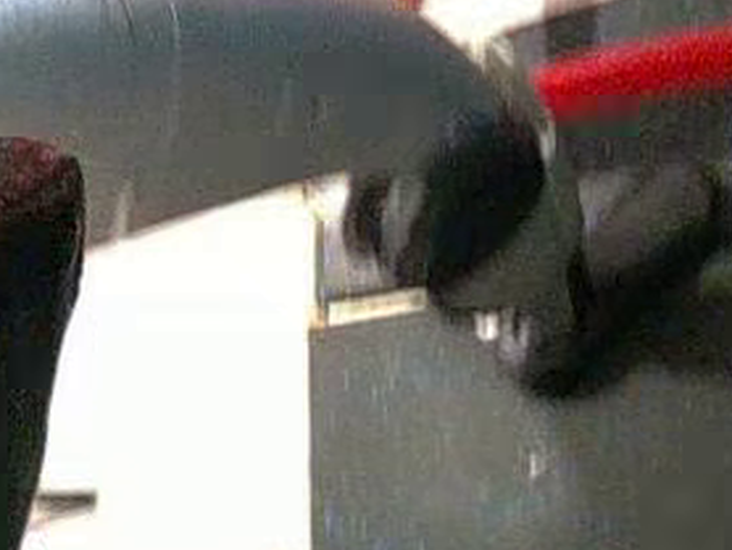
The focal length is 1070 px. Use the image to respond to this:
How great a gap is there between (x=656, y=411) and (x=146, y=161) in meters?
0.56

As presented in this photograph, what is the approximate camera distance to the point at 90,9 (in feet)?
0.75

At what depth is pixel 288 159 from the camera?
30.3 centimetres

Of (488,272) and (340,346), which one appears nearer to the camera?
(488,272)

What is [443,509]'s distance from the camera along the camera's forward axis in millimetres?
825

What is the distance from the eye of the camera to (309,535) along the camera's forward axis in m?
0.88

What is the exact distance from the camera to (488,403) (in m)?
0.81

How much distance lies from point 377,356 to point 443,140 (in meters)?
0.51

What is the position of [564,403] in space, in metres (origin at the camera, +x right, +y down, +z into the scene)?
(0.145, 0.092, 0.781)

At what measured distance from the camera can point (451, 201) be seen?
41.5cm

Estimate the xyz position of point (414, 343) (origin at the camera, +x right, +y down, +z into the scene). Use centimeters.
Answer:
(4.0, 5.3, 85.2)

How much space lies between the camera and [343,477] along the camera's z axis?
0.87 metres

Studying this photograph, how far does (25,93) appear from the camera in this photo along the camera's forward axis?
0.734 feet

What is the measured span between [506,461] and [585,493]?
0.208 ft

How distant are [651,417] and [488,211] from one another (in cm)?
37.1
